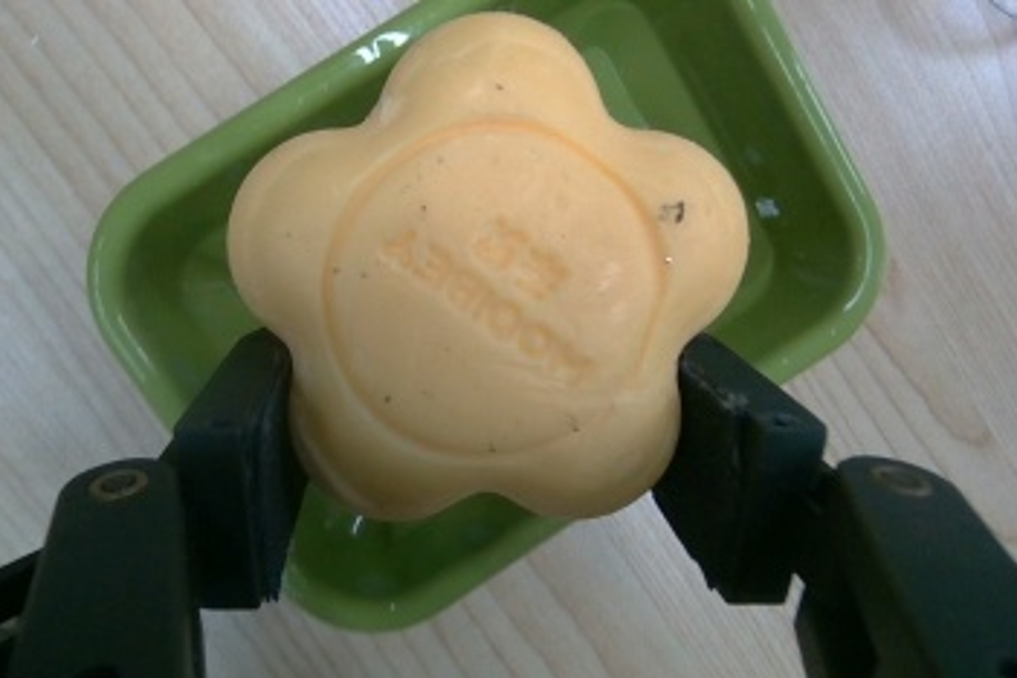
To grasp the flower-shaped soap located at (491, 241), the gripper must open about 5.8 cm.
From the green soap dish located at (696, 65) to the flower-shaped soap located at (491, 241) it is 7.5 cm.
